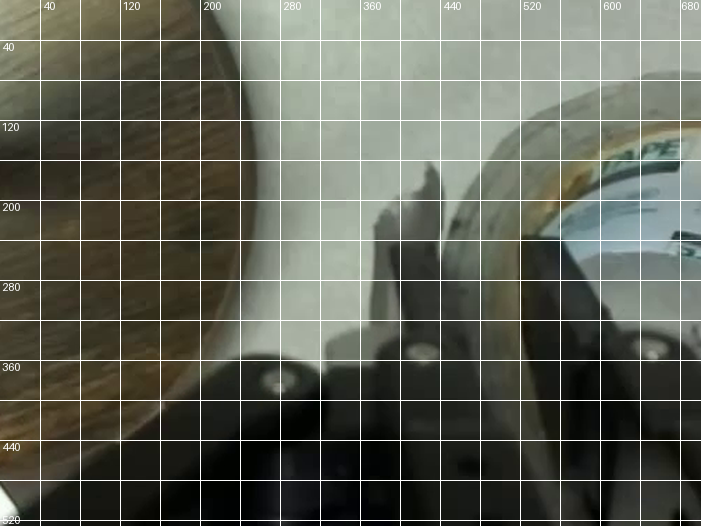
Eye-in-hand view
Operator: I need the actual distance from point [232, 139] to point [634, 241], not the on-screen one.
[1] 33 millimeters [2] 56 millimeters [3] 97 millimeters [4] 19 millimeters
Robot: [3] 97 millimeters
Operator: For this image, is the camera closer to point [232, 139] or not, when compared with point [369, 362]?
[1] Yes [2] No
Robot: [2] No
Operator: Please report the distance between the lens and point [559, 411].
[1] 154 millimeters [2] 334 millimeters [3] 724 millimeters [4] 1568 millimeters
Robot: [1] 154 millimeters
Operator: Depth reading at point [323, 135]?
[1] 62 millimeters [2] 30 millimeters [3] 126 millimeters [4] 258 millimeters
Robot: [4] 258 millimeters
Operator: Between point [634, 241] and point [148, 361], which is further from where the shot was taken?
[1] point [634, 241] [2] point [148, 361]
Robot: [2] point [148, 361]
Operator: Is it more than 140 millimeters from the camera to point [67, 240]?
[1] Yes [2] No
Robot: [1] Yes
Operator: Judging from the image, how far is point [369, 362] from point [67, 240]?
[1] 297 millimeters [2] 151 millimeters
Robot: [2] 151 millimeters
